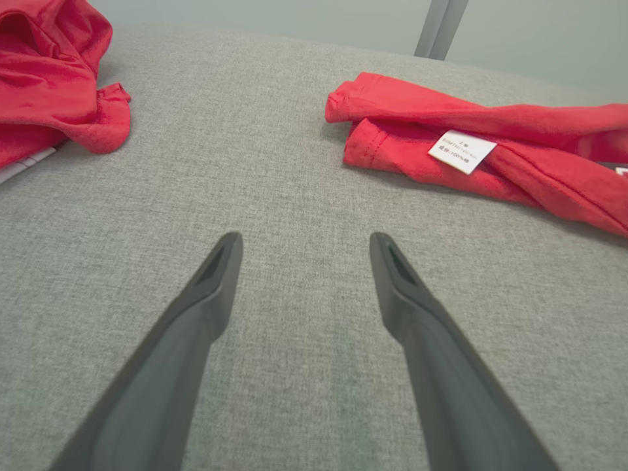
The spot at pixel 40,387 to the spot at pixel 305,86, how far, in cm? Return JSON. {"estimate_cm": 25.1}
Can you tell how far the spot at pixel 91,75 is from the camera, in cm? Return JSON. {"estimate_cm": 19.8}
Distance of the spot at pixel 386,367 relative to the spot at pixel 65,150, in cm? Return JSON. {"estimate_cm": 20.9}
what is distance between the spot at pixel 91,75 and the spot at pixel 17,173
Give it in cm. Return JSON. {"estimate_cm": 8.4}
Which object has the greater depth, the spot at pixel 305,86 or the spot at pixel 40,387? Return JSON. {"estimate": "spot at pixel 305,86"}
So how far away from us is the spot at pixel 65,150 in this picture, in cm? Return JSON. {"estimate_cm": 17.6}
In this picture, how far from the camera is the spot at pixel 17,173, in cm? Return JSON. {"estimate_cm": 16.1}
